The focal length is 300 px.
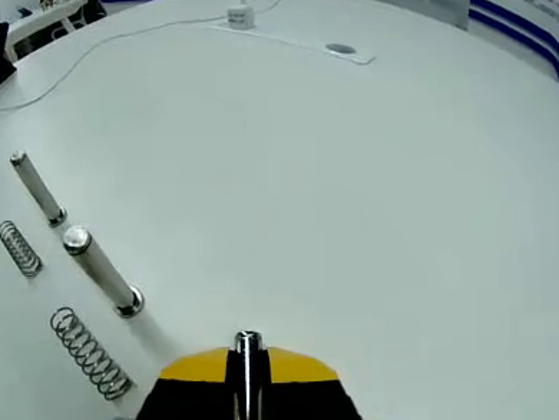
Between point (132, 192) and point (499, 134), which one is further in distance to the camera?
point (499, 134)

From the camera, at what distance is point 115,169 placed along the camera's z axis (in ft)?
0.649

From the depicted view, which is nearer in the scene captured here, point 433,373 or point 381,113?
point 433,373

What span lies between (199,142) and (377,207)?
0.135 metres

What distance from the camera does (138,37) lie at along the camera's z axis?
0.419 meters

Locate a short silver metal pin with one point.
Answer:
(242, 389)

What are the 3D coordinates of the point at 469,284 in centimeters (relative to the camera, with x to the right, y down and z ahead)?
(11.1, 4.3, 14.7)

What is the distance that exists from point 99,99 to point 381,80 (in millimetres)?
314

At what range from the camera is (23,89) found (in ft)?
1.067

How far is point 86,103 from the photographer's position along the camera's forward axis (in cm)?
26.8

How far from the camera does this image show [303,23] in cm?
44.9

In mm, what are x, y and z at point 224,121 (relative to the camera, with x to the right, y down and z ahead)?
(-45, -73, 238)

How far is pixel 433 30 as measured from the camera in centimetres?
54.5

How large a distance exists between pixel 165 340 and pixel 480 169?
260 mm

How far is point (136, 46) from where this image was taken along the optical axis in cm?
38.5

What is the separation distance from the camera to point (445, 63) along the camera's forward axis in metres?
0.381

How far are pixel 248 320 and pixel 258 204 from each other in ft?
0.237

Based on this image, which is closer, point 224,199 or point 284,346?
point 284,346
